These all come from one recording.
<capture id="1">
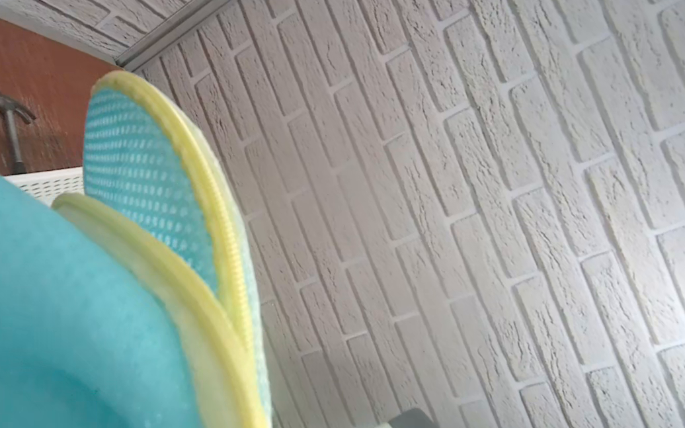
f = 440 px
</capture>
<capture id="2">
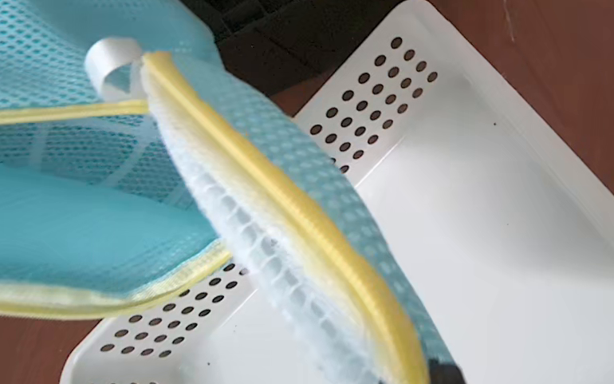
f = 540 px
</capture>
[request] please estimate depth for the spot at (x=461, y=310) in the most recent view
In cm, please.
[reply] It's roughly 32.0 centimeters from the lens.
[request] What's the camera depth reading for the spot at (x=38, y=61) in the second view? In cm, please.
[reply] 18.1 centimeters.
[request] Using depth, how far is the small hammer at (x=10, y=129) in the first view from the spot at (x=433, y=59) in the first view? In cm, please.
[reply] Just about 61.5 centimeters.
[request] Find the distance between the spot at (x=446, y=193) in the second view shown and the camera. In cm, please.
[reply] About 34.5 centimeters.
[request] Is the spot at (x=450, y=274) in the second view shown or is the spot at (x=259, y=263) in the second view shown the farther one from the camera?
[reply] The more distant is the spot at (x=450, y=274) in the second view shown.
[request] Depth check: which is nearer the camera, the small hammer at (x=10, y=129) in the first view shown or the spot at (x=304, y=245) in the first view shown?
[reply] Closer: the small hammer at (x=10, y=129) in the first view shown
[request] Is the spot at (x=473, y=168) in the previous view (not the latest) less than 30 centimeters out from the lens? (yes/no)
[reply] No
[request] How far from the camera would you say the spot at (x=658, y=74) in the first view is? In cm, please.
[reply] That's 71.6 centimeters.
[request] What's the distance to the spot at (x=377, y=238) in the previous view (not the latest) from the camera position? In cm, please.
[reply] 78.3 centimeters, roughly.
